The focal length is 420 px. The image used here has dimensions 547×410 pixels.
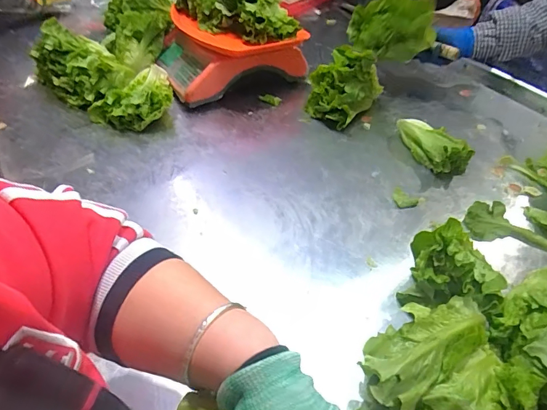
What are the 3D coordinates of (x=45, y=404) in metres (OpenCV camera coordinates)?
(-0.106, 0.093, 0.205)

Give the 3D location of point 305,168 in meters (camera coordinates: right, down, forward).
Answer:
(0.058, -0.065, 0.760)

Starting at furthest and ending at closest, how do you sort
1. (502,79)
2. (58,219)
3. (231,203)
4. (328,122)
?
(502,79) → (328,122) → (231,203) → (58,219)

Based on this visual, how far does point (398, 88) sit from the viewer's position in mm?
1105

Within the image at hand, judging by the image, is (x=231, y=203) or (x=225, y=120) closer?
(x=231, y=203)

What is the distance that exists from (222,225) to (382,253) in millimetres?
245

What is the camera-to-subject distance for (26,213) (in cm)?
27.9

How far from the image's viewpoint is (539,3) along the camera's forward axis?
891 mm

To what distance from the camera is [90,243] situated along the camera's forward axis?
30.8 centimetres

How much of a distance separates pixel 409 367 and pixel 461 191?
405mm

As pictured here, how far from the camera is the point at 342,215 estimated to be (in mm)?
659

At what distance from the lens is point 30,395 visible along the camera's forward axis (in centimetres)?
20.1

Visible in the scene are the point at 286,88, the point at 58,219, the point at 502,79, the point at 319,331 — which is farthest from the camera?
the point at 502,79

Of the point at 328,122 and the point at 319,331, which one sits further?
the point at 328,122

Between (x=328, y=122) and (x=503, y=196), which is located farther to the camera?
(x=328, y=122)

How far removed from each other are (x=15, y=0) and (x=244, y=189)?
92.9 centimetres

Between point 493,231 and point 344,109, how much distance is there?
1.193ft

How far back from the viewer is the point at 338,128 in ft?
2.84

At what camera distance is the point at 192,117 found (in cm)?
88.8

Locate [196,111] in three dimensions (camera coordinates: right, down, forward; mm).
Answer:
(-163, -200, 918)

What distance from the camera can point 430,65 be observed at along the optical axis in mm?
1056

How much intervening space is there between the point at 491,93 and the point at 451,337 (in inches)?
31.44

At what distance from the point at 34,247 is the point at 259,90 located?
2.396 ft
